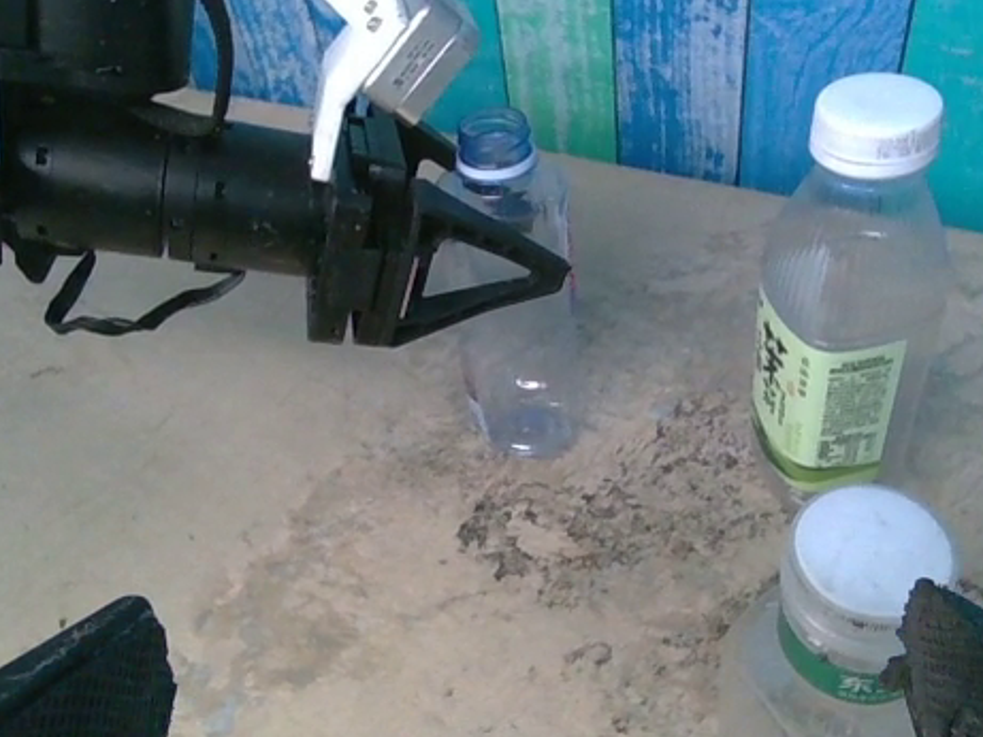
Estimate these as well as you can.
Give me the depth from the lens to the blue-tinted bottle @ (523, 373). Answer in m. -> About 0.401 m.
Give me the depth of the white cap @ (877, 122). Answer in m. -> About 0.263 m.
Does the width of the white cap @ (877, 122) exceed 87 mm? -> No.
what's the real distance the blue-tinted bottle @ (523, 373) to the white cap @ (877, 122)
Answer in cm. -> About 19.6 cm.
